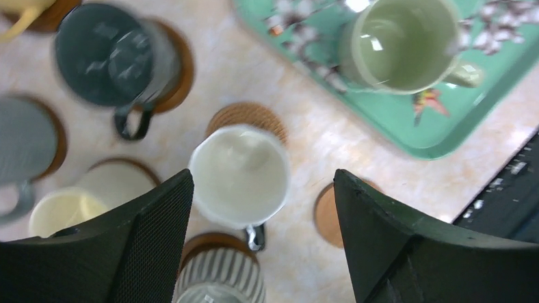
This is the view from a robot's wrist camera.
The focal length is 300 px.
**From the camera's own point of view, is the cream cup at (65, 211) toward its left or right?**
Left

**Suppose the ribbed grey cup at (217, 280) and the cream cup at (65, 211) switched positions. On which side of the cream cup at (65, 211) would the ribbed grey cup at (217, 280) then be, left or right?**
Left

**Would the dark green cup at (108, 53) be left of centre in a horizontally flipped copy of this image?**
No

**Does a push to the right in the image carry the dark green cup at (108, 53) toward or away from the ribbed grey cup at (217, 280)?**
Toward

